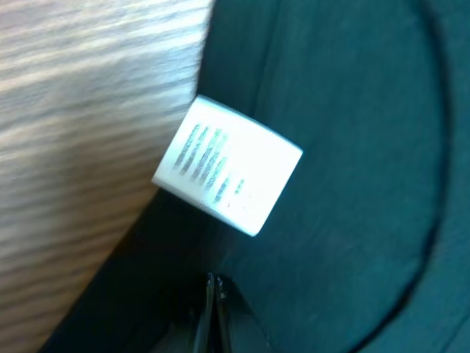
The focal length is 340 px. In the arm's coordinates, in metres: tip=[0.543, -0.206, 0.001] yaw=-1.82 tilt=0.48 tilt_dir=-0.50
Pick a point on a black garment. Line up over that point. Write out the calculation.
Black garment: at (387, 71)
Where the gripper would land: (210, 283)
Error right in the picture ≈ 0.056 m
Error up in the picture ≈ 0.066 m
Picture right, in the arm's axes = (cos(yaw), sin(yaw)) = (cos(-1.82), sin(-1.82)) = (-0.247, -0.969)
Picture up, in the arm's axes = (-sin(yaw), cos(yaw)) = (0.969, -0.247)
Move = error right × picture right + error up × picture up = 0.056 × (-0.247, -0.969) + 0.066 × (0.969, -0.247) = (0.050, -0.071) m
Goal = tip + move = (0.543, -0.206) + (0.050, -0.071) = (0.593, -0.277) m
Length of the move = √(0.050² + (-0.071)²) = 0.087 m
Lined up before the move (within 0.02 m)? 0.087 ≥ 0.02, so no
